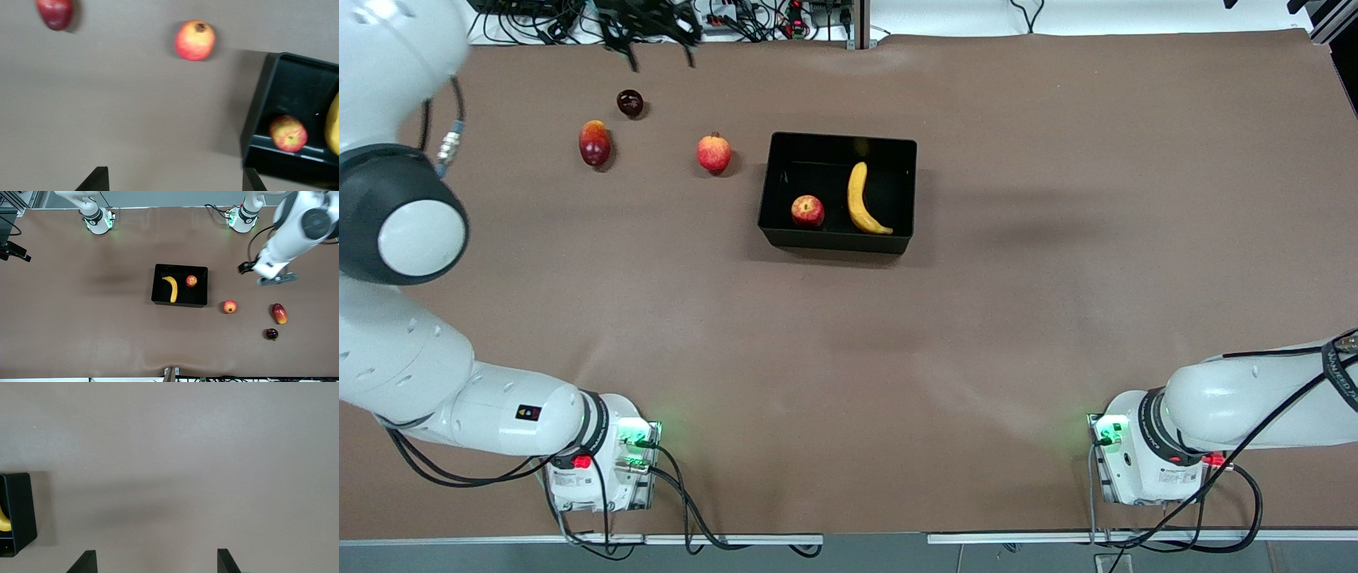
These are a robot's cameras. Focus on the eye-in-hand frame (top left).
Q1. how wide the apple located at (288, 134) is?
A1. 78 millimeters

